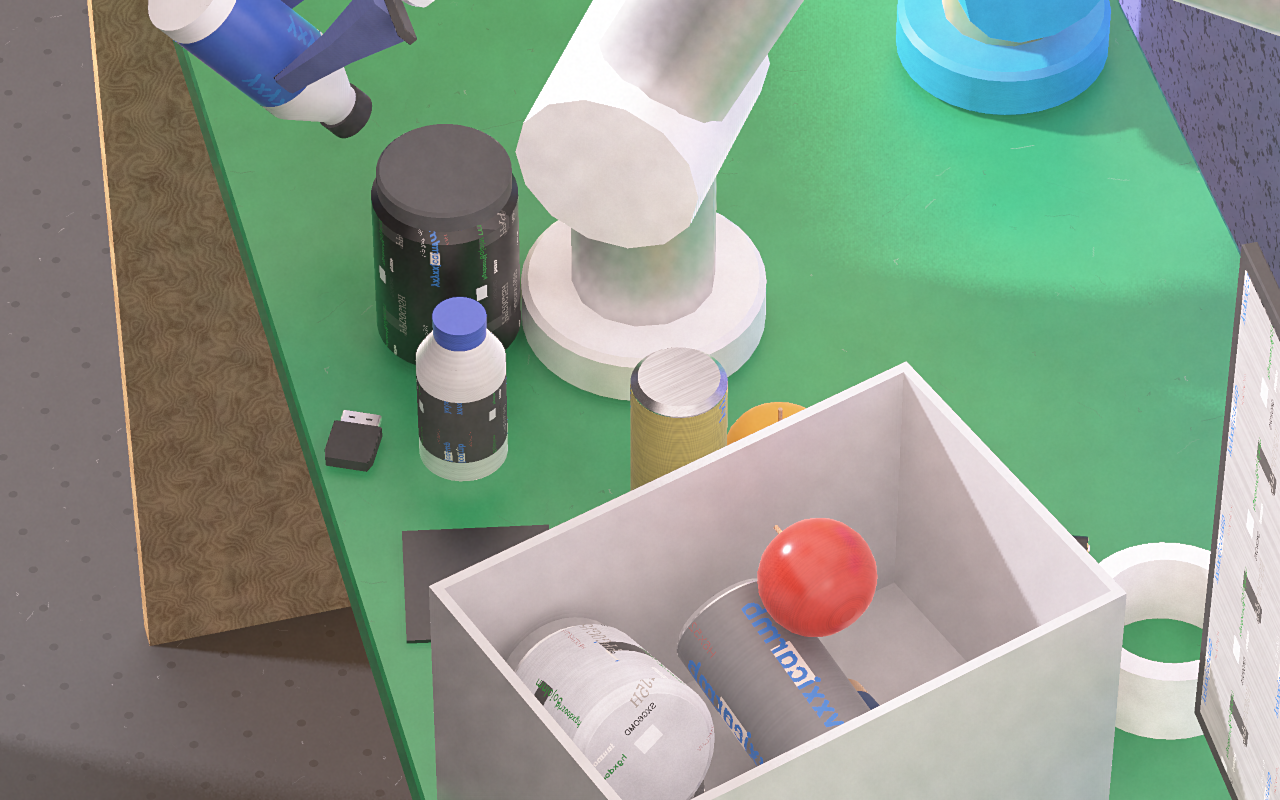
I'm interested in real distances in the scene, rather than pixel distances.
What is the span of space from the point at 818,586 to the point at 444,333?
1.044 feet

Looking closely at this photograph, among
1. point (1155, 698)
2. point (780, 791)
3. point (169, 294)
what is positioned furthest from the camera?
point (169, 294)

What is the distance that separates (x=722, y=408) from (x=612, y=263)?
0.559ft

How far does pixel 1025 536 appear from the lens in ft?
10.197

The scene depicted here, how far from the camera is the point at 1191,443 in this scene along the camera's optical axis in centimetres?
335.5

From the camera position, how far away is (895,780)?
9.949 feet

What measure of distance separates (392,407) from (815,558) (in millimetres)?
398

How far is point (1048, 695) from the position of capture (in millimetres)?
3064

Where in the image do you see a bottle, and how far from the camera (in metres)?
[461, 394], 3.284 metres

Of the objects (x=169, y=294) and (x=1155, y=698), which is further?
(x=169, y=294)

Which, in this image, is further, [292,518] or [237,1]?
[292,518]

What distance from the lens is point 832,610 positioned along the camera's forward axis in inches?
120.73

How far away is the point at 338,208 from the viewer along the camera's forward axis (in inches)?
137.37

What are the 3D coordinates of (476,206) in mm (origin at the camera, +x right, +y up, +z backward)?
(-92, 109, -3308)

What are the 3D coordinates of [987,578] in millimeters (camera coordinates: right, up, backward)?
(187, -96, -3169)

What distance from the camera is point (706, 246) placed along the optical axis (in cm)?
335.6

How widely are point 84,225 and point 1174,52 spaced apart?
1.028m

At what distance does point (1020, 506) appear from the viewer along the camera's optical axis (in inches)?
122.00
